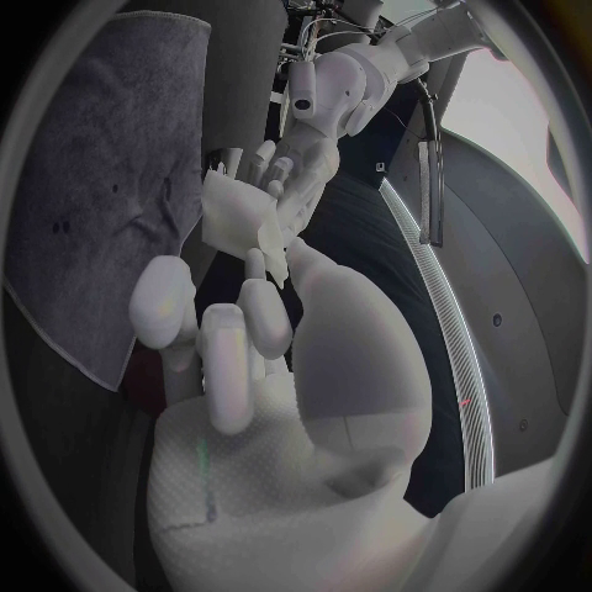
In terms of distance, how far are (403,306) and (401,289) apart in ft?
0.448

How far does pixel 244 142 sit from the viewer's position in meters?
0.403

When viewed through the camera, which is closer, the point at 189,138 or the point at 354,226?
the point at 189,138

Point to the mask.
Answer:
(241,213)

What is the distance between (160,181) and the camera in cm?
16.3

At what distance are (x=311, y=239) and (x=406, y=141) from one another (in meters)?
2.155

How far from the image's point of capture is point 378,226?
4.841ft

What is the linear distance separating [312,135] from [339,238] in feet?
3.568

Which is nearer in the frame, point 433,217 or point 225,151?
point 225,151

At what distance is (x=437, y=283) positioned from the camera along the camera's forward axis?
1095mm

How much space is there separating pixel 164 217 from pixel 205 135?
14.9 centimetres

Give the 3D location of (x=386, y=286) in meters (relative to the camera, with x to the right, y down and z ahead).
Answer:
(0.669, -0.049, 1.055)

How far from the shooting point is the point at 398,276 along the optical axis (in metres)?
1.155

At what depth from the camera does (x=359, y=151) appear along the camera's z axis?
193.2 centimetres

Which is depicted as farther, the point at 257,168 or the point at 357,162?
the point at 357,162

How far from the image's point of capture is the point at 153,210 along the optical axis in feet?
0.548

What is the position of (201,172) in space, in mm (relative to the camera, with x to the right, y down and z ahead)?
(-172, -188, 254)

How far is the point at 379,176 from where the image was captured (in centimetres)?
209.4
